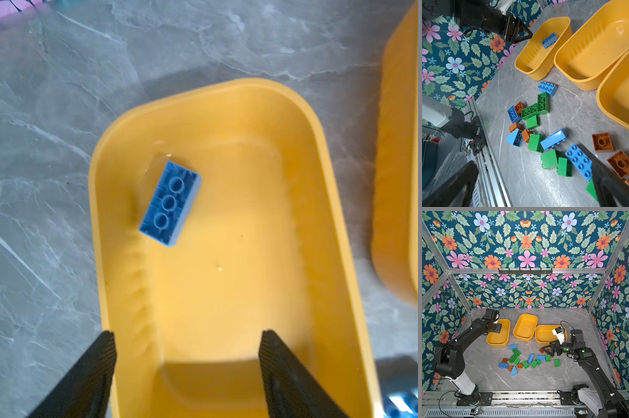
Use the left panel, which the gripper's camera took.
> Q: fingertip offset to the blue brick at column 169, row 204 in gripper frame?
16 millimetres to the left; 1 millimetre up; 124 millimetres forward.
